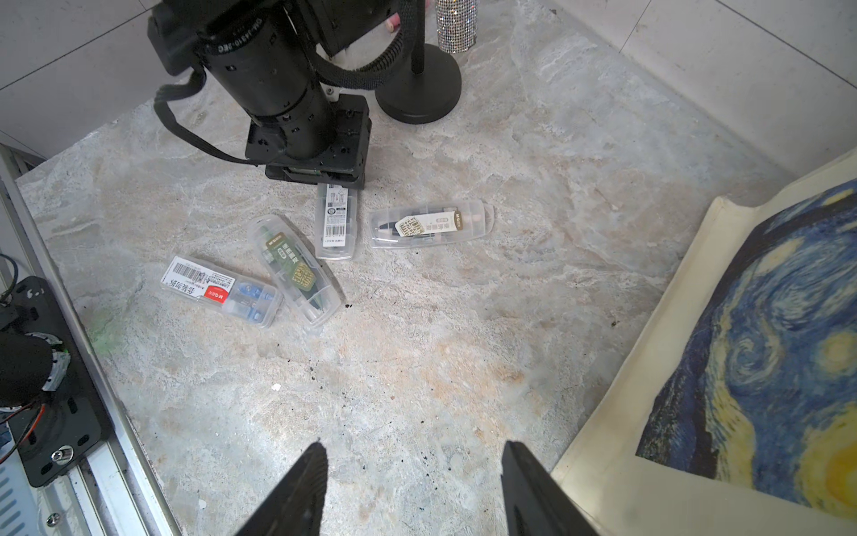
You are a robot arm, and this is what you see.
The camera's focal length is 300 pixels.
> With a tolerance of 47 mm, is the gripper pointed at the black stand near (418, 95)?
no
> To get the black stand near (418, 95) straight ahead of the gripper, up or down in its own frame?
up
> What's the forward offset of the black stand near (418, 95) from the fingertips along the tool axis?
38.6 cm
